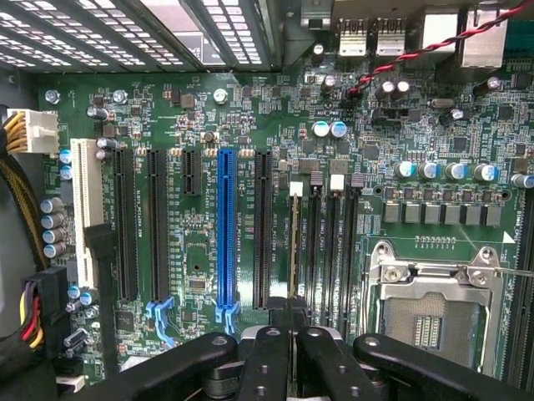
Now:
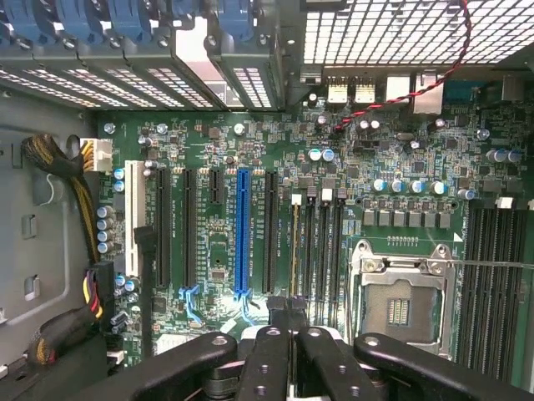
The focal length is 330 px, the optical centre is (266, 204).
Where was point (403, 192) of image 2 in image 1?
[438, 178]
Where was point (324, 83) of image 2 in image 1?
[335, 31]
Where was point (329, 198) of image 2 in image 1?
[340, 187]
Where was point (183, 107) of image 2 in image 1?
[144, 66]
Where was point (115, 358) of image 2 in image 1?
[72, 386]
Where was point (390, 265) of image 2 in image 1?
[419, 273]
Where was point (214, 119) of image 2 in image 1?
[187, 82]
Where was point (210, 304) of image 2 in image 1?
[188, 320]
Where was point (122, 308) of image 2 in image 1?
[80, 325]
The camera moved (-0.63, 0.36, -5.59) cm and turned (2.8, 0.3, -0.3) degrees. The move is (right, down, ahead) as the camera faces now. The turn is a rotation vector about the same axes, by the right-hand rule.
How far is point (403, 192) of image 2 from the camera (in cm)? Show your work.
Match in image 1: (438, 178)
Lens distortion: small
With the camera's turn undone = (438, 178) rotated by (-2.8, -0.3, 0.3) degrees = (435, 195)
Shift in x = 435 - 403 = 32 px
Pixels from centre = 435 - 266 = 169 px
Depth = (focal length * move right - pixels from centre * move ahead) / shift = (330 * (-0.63) - 169 * (-5.59)) / 32 = (-207.9 - (-944.71)) / 32 = 736.81 / 32 = 23.0 cm
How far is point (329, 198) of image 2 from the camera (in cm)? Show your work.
Match in image 1: (340, 187)
Lens distortion: small
With the camera's turn undone = (340, 187) rotated by (-2.8, -0.3, 0.3) degrees = (338, 204)
Shift in x = 338 - 329 = 9 px, too small to triangulate
Estimated depth ~ 21.7 cm
